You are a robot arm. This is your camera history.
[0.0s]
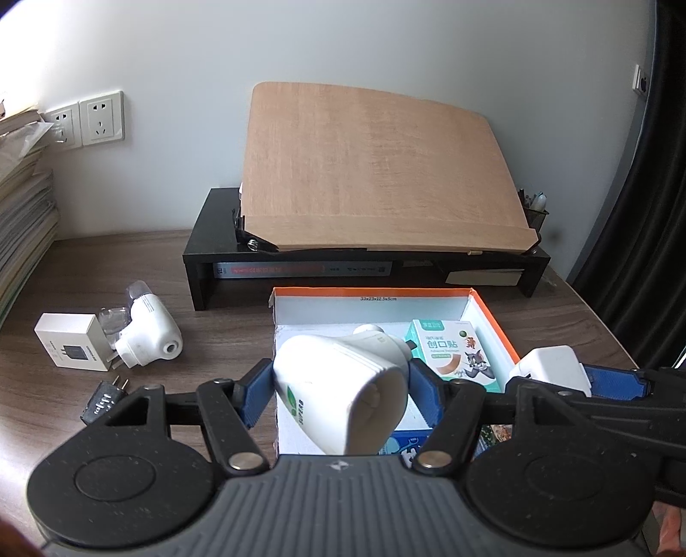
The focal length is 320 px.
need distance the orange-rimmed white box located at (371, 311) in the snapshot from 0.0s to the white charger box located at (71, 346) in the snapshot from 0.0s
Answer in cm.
roughly 31.5 centimetres
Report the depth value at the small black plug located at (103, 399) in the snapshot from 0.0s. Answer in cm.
roughly 20.6 centimetres
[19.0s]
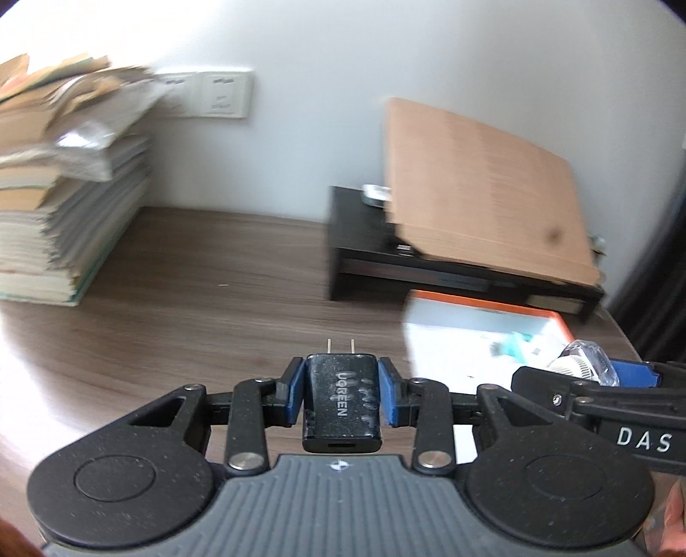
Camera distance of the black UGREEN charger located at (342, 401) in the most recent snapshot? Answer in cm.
roughly 12.4 centimetres
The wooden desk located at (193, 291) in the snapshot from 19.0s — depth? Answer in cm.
roughly 35.3 centimetres
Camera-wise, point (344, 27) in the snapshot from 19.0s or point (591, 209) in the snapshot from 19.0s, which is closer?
point (344, 27) in the snapshot from 19.0s
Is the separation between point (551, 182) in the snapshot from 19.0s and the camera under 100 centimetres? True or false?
true
